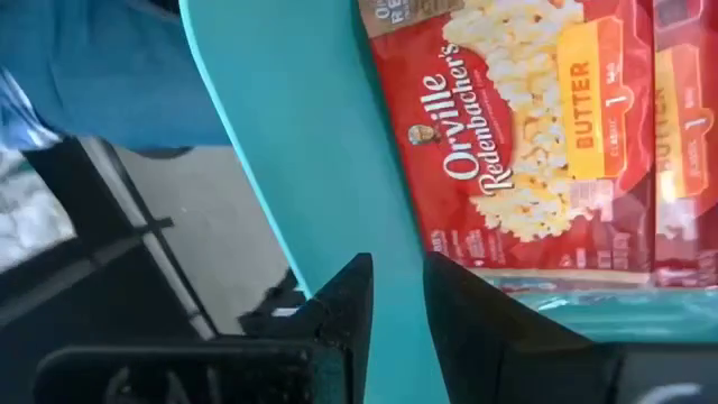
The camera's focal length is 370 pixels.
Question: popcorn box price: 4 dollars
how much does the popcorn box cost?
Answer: the popcorn box costs 4 dollars.

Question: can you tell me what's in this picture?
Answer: a black gripper is reaching over a teal surface towards red boxes of orville redenbacher's butter popcorn, with someone's blue-clad leg and a grey floor off to the side.

Question: Camera view: the picture-side packet located at <527, 134> left or right of the gripper?
Answer: Right.

Question: Say whether I should move up or down, in my camera's view, to point at the picture-side packet located at <527, 134>.
Answer: Up.

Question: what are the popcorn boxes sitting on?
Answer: a teal surface

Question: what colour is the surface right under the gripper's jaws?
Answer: it's teal.

